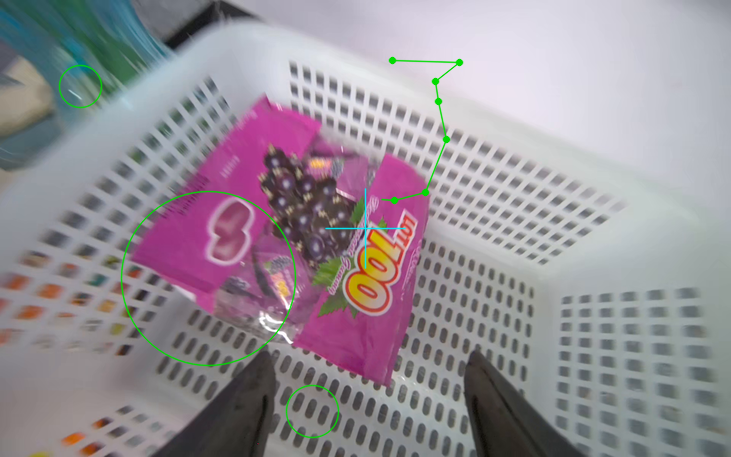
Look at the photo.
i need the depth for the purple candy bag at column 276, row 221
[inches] About 6.3 inches.
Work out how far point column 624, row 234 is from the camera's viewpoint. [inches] About 7.1 inches.
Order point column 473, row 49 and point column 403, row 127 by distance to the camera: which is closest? Point column 403, row 127.
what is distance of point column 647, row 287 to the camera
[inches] About 6.6 inches.
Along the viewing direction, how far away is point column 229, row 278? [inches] About 5.6 inches.
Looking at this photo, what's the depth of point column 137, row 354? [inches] About 6.7 inches.
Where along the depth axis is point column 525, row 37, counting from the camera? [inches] About 8.5 inches.
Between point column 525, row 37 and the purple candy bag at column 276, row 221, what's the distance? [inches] About 9.6 inches.
